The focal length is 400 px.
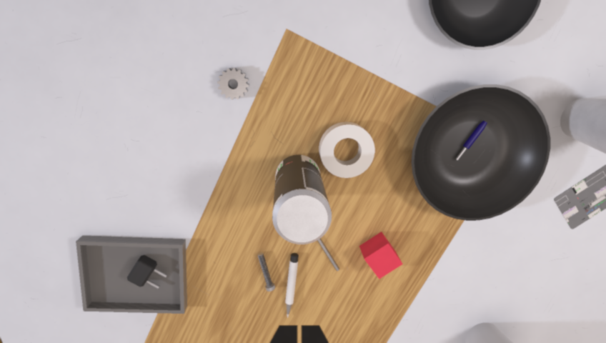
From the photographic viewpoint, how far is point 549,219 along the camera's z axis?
51.7 cm

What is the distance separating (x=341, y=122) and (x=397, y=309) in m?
0.268

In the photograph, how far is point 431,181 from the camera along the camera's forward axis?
0.480 m

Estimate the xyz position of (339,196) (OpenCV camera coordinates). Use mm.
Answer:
(45, 30, 495)

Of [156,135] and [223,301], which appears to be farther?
[223,301]

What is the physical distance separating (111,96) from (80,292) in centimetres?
25.8

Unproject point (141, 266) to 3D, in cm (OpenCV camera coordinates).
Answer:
(-19.5, 11.5, 48.7)

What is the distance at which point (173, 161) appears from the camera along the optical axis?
475 mm

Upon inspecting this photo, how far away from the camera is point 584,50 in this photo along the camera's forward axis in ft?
1.504

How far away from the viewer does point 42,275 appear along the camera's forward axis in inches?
20.03

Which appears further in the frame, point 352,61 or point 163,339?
point 163,339

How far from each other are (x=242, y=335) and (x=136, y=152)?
278 millimetres

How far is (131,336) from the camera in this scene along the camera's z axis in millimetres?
539

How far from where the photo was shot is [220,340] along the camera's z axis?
547 mm

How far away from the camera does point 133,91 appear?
45.0cm

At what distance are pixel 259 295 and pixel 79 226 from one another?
23.9 cm

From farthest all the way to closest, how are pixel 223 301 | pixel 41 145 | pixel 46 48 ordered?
pixel 223 301
pixel 41 145
pixel 46 48
